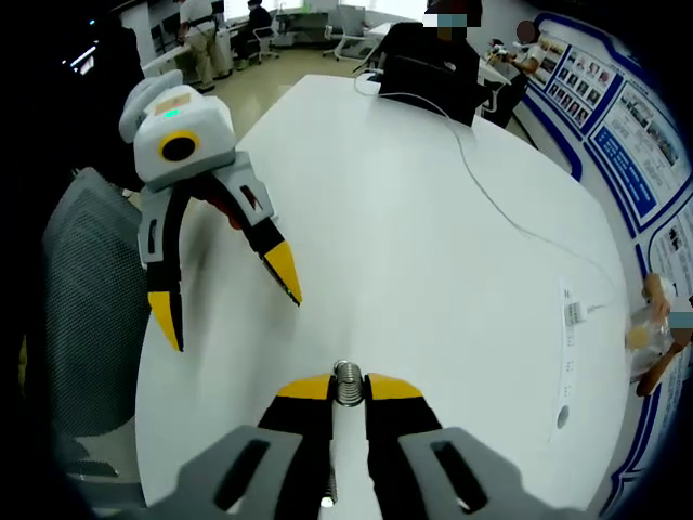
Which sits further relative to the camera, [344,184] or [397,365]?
[344,184]

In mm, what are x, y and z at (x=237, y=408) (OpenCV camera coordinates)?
(-107, 134, 166)

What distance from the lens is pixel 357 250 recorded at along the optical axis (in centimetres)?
24.4

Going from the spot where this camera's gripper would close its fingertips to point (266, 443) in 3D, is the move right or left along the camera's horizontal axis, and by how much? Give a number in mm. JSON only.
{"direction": "left", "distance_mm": 28}

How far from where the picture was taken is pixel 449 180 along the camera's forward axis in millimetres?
309

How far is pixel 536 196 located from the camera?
34.1 centimetres

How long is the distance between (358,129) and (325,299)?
0.954ft

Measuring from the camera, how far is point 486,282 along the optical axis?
9.72 inches

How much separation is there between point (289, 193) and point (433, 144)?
10.54 inches

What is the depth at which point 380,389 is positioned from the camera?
0.085 m

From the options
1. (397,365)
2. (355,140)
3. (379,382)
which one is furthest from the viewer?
(355,140)

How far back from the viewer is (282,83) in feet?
5.687

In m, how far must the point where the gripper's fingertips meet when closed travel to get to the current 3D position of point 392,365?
0.089

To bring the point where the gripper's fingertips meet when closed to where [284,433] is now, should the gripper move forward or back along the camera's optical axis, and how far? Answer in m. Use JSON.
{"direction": "back", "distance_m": 0.073}

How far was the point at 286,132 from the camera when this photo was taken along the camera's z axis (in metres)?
0.315

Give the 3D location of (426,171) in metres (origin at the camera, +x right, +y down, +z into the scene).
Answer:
(0.114, -0.144, 0.309)

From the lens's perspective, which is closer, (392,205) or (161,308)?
(161,308)

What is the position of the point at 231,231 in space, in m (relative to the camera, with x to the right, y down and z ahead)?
(-0.138, -0.042, 0.237)

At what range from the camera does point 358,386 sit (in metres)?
0.106

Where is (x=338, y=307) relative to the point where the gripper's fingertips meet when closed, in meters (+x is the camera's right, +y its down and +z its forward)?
(-0.016, -0.024, 0.092)

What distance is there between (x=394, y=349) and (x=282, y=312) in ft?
0.373

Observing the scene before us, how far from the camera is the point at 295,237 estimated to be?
0.242m

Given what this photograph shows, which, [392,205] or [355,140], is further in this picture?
[355,140]

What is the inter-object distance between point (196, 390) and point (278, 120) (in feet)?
1.371

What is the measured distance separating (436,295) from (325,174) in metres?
0.204

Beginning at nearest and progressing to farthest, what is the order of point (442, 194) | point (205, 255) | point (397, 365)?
point (397, 365)
point (205, 255)
point (442, 194)

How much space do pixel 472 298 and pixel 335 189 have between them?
213mm
